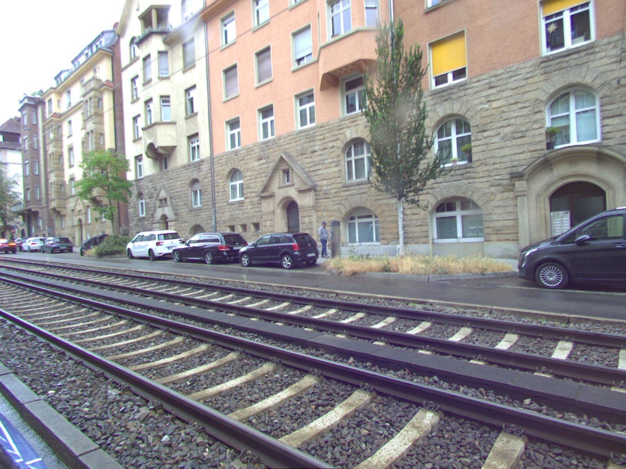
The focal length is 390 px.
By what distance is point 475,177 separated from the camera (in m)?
15.1

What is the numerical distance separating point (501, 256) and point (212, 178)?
1848cm

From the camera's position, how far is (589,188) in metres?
13.2

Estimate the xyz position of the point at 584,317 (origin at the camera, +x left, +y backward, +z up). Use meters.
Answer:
(-6.16, -8.89, -1.83)

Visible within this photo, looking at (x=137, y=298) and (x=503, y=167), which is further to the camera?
(x=503, y=167)

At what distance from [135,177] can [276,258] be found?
23342mm

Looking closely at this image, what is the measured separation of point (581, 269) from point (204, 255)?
15118 millimetres

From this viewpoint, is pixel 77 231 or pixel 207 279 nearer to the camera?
pixel 207 279

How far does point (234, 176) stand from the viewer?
2568 centimetres

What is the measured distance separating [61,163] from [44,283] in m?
39.5

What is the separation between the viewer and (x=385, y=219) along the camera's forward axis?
1770 centimetres

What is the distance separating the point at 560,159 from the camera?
13276 millimetres

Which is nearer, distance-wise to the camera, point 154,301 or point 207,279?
point 154,301

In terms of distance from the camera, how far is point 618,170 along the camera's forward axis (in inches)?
484

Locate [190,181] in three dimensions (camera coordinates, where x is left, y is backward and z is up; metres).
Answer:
(8.80, -27.97, 3.71)

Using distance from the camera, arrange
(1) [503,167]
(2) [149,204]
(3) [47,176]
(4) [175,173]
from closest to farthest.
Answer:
1. (1) [503,167]
2. (4) [175,173]
3. (2) [149,204]
4. (3) [47,176]

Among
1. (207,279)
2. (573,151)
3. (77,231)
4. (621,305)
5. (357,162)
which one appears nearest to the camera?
(621,305)

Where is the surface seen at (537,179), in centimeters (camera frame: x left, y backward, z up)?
(-789, -1372, 187)

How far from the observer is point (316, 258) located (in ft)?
52.8

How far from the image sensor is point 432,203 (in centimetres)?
1623

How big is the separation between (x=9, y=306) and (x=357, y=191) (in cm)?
1371

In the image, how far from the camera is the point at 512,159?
1421 cm

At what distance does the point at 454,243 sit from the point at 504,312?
3246 millimetres
